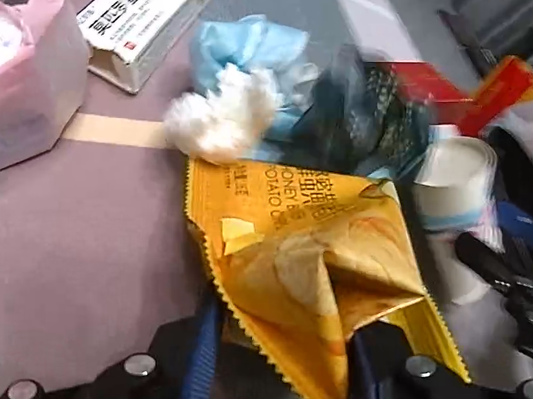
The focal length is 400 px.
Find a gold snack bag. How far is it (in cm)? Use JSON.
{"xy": [309, 256], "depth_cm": 9.1}
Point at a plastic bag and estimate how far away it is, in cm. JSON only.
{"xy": [4, 73], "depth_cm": 10.1}
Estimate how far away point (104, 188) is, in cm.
15.9
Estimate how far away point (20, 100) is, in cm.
11.4
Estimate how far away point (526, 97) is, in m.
1.07
